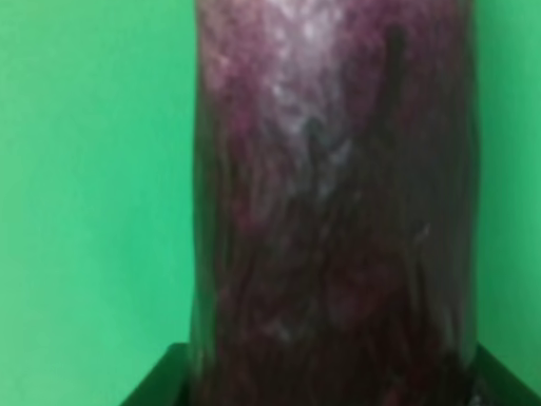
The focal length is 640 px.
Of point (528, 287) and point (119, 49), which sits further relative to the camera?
point (528, 287)

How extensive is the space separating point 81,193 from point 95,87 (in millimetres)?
36

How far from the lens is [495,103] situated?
0.725 feet

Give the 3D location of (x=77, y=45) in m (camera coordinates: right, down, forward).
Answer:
(-0.063, -0.051, 0.214)

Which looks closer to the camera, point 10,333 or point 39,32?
point 39,32

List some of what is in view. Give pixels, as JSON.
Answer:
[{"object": "glossy eggplant", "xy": [332, 186]}]

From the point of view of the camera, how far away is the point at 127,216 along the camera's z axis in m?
0.226

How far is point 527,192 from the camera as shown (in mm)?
229

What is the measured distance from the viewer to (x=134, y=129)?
22.0cm

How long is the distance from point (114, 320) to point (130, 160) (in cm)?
5.8

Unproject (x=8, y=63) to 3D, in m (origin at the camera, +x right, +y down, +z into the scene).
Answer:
(-0.084, -0.045, 0.214)

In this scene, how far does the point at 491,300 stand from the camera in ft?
0.770

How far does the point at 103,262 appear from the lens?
9.01 inches

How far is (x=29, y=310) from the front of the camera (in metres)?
0.231

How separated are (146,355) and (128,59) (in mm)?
105

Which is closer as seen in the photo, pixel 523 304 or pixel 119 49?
pixel 119 49

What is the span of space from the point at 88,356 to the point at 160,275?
0.040 metres

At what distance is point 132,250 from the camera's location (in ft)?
0.749
